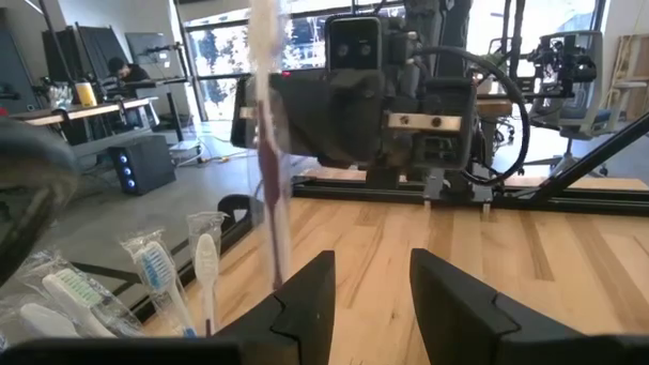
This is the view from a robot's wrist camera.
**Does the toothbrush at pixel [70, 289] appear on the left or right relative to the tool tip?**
left

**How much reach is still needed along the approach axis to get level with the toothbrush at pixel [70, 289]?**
7.9 cm

